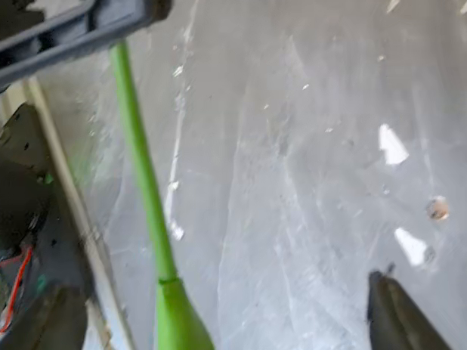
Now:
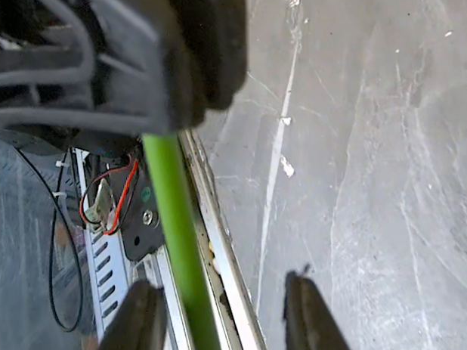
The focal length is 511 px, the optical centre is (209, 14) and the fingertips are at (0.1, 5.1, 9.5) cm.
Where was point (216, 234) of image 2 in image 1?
[112, 312]
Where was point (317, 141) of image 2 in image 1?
[202, 201]
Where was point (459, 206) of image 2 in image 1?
[323, 241]
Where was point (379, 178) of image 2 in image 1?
[257, 227]
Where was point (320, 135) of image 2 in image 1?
[204, 194]
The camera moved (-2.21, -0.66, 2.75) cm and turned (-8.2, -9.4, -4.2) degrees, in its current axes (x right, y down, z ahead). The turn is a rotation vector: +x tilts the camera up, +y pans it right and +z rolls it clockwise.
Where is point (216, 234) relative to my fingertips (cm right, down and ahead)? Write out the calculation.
Match in image 1: (112, 312)
Lens distortion: small
With the camera's turn undone = (112, 312) rotated by (8.2, 9.4, 4.2) degrees = (184, 212)
Disparity in x = 184 − 216 = -32 px
Pixels from centre = 184 − 209 = -25 px
Depth = (focal length × move right − pixels from centre × move ahead) ÷ disparity = (511 × (-2.21) − (-25) × 2.75) ÷ (-32) = (-1129.31 − (-68.75)) ÷ (-32) = -1060.56 ÷ (-32) = 33.1 cm
Right of the camera ≈ 0.5 cm
Down from the camera ≈ 13.3 cm
From the fingertips = (right, down, depth) − fingertips = (0.5, 13.3, 33.1) − (0.1, 5.1, 9.5) = (0.4, 8.2, 23.6) cm
If I closed now, would that point be between the fingertips? no
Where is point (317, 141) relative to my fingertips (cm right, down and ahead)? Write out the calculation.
Match in image 1: (202, 201)
Lens distortion: small
With the camera's turn undone = (202, 201) rotated by (8.2, 9.4, 4.2) degrees = (274, 125)
Disparity in x = 274 − 317 = -43 px
Pixels from centre = 274 − 209 = 65 px
Depth = (focal length × move right − pixels from centre × move ahead) ÷ disparity = (511 × (-2.21) − 65 × 2.75) ÷ (-43) = (-1129.31 − 178.75) ÷ (-43) = -1308.06 ÷ (-43) = 30.4 cm
Right of the camera ≈ 6.4 cm
Down from the camera ≈ 7.1 cm
From the fingertips = (right, down, depth) − fingertips = (6.4, 7.1, 30.4) − (0.1, 5.1, 9.5) = (6.3, 2.0, 20.9) cm
If I closed now, would that point be between the fingertips? no
